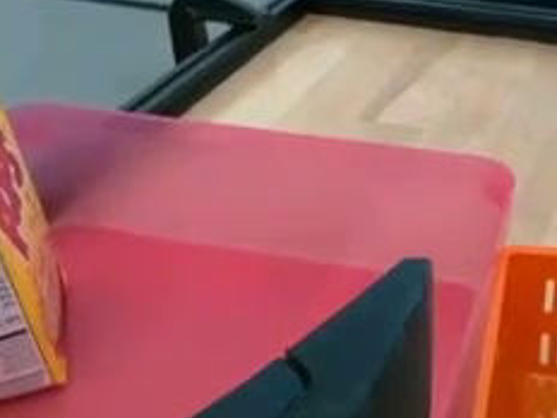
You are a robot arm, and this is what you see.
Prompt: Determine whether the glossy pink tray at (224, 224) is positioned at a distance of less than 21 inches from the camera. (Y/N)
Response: Y

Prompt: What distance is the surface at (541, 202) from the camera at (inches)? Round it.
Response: ~16 inches

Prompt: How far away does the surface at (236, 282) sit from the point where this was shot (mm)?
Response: ~391 millimeters

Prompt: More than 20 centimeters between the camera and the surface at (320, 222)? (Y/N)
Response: Y

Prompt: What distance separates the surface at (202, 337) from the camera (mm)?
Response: ~363 millimeters

